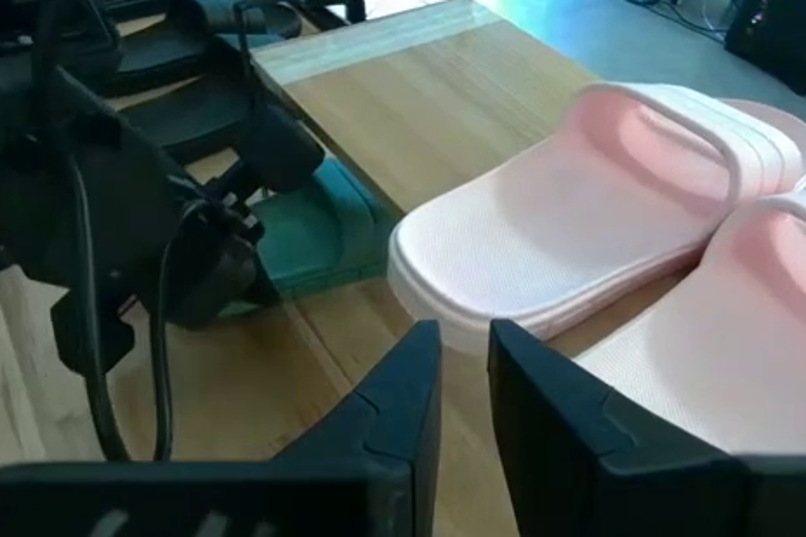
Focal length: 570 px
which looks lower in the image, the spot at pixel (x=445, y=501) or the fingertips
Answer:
The spot at pixel (x=445, y=501)
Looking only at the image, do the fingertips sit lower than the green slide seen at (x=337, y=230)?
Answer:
Yes
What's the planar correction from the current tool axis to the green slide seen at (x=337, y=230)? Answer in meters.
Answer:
Left: 0.071 metres and down: 0.079 metres
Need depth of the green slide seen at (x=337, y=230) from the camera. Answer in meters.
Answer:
Approx. 0.418 metres
